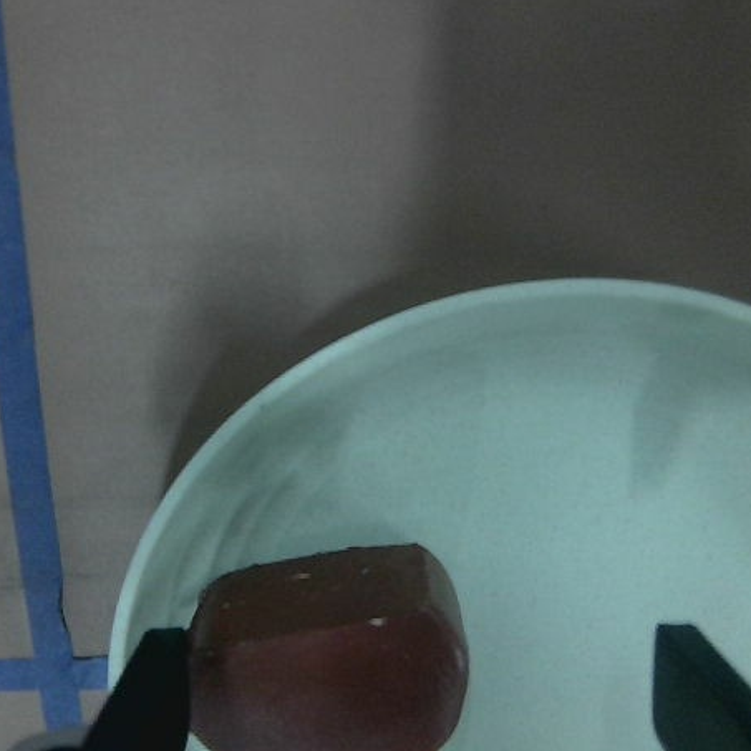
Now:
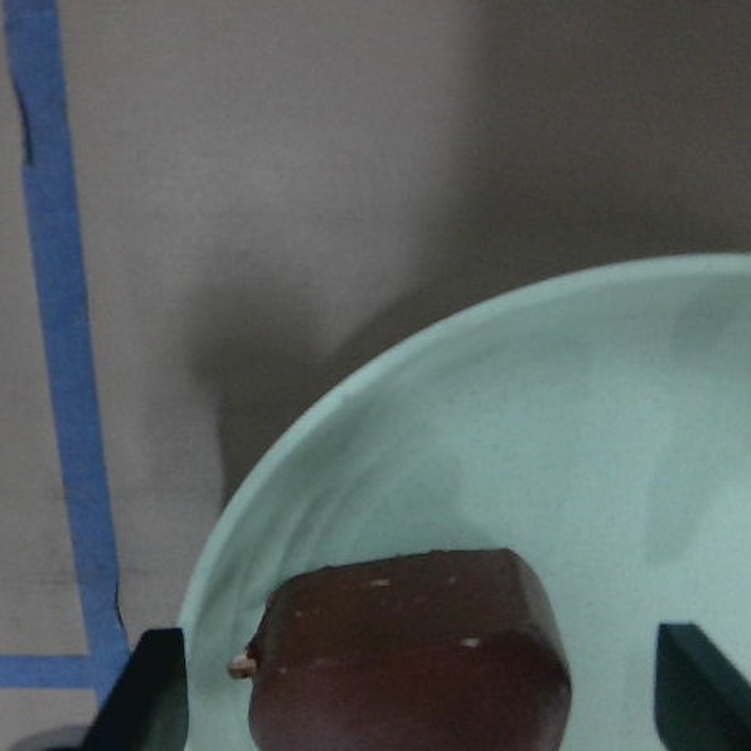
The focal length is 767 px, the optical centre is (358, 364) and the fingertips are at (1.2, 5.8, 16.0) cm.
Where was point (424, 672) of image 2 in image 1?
[336, 649]
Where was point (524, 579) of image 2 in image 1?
[429, 568]
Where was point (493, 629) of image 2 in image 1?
[397, 610]
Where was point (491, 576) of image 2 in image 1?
[400, 566]
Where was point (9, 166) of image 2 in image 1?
out of view
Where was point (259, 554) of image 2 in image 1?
[191, 555]
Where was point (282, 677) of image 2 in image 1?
[209, 660]
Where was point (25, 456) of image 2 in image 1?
out of view
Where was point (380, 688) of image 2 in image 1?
[297, 667]
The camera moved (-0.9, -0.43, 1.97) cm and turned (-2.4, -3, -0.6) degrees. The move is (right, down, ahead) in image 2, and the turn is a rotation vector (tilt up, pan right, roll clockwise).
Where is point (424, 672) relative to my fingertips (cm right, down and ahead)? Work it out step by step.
Match in image 1: (336, 649)
Lens distortion: small
With the camera's turn undone = (336, 649) rotated by (2.4, 3, 0.6) degrees = (373, 613)
Parallax in y = 613 - 672 = -59 px
Pixels from centre = 613 - 364 = 249 px
Depth = (focal length · move down - pixels from centre · move ahead) / parallax = (767 · (-0.43) - 249 · 1.97) / (-59) = (-329.81 - 490.53) / (-59) = -820.34 / (-59) = 13.9 cm
Right of the camera = (x - centre x) · depth / focal length = (424 - 358) · 13.9 / 767 = 1.2 cm
Down from the camera = (y - centre y) · depth / focal length = (672 - 364) · 13.9 / 767 = 5.6 cm
From the fingertips = (right, down, depth) - fingertips = (1.2, 5.6, 13.9) - (1.2, 5.8, 16.0) = (0.0, -0.2, -2.1) cm
Is that point where the fingertips would close? yes
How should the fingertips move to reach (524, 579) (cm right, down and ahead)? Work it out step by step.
Match in image 1: (429, 568)
Lens distortion: small
With the camera's turn undone = (429, 568) rotated by (2.4, 3, 0.6) degrees = (467, 536)
Parallax in x = 467 - 524 = -57 px
Pixels from centre = 467 - 358 = 109 px
Depth = (focal length · move right - pixels from centre · move ahead) / parallax = (767 · (-0.9) - 109 · 1.97) / (-57) = (-690.3 - 214.73) / (-57) = -905.03 / (-57) = 15.9 cm
Right of the camera = (x - centre x) · depth / focal length = (524 - 358) · 15.9 / 767 = 3.4 cm
Down from the camera = (y - centre y) · depth / focal length = (579 - 364) · 15.9 / 767 = 4.5 cm
From the fingertips = (right, down, depth) - fingertips = (3.4, 4.5, 15.9) - (1.2, 5.8, 16.0) = (2.2, -1.3, -0.1) cm
Is that point where the fingertips would close? maybe
